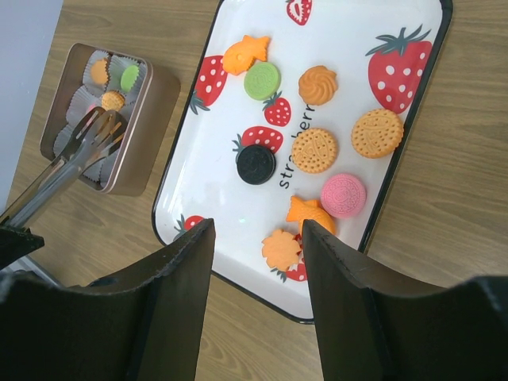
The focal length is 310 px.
where's the orange cookie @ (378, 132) relative to the fingertips? xyz in cm, axes x right, y up, z backward
=> (11.2, 7.1, -13.5)
